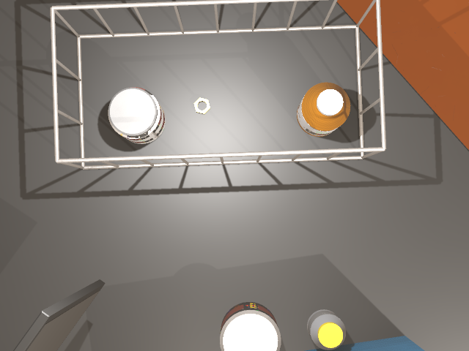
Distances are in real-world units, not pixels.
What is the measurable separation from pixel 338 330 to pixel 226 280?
17.5cm

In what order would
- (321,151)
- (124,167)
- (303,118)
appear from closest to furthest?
(321,151) < (303,118) < (124,167)

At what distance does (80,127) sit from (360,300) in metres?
0.432

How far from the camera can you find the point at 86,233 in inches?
51.93

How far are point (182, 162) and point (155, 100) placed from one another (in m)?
0.127

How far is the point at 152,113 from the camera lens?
1197 millimetres

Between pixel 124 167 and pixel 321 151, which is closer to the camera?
pixel 321 151

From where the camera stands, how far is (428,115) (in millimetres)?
1324

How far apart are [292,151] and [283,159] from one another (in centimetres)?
19.2

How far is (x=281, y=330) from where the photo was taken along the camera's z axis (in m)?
1.315

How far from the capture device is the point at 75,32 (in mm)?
1289

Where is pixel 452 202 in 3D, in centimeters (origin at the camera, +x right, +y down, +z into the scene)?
(28.7, 3.5, 132.0)

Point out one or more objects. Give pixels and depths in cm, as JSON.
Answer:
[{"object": "bottle", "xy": [326, 330], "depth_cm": 122.0}, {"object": "jar", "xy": [136, 115], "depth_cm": 119.7}]

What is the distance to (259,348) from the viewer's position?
120.5cm

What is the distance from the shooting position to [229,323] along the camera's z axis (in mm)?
1206

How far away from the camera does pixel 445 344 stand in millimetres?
1314

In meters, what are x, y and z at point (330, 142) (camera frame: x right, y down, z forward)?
(0.126, -0.044, 1.323)

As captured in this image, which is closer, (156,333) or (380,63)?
(380,63)
